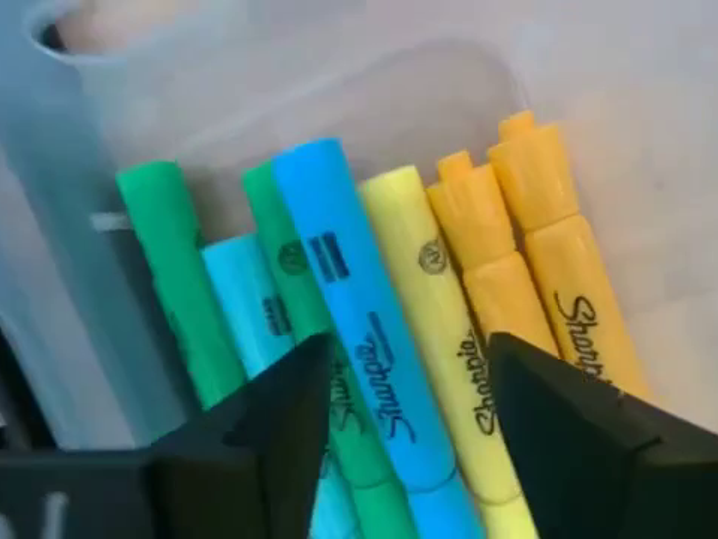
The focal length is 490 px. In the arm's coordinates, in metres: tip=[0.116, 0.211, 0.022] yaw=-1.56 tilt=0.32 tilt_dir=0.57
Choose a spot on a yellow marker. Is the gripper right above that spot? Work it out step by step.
Yellow marker: pixel (527, 156)
Spot straight below the gripper: (419, 347)
Offset right in the image ≈ 0.027 m
Offset up in the image ≈ 0.048 m
Image right, in the arm's axes = (cos(yaw), sin(yaw)) = (cos(-1.56), sin(-1.56)) = (0.011, -1.000)
Image up, in the arm's axes = (-sin(yaw), cos(yaw)) = (1.000, 0.011)
Move = offset right × image right + offset up × image up = 0.027 × (0.011, -1.000) + 0.048 × (1.000, 0.011) = (0.048, -0.026) m
New position = tip + move = (0.116, 0.211) + (0.048, -0.026) = (0.164, 0.185) m
Length of the move = √(0.048² + (-0.026)²) = 0.055 m
Lined up (within 0.02 m)? 0.055 ≥ 0.02, so no
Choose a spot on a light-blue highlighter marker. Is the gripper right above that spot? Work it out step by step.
Light-blue highlighter marker: pixel (311, 171)
Spot straight below the gripper: (419, 347)
Offset right in the image ≈ -0.025 m
Offset up in the image ≈ 0.042 m
Image right, in the arm's axes = (cos(yaw), sin(yaw)) = (cos(-1.56), sin(-1.56)) = (0.011, -1.000)
Image up, in the arm's axes = (-sin(yaw), cos(yaw)) = (1.000, 0.011)
Move = offset right × image right + offset up × image up = -0.025 × (0.011, -1.000) + 0.042 × (1.000, 0.011) = (0.042, 0.025) m
New position = tip + move = (0.116, 0.211) + (0.042, 0.025) = (0.158, 0.236) m
Length of the move = √(0.042² + 0.025²) = 0.049 m
Lined up (within 0.02 m)? 0.049 ≥ 0.02, so no
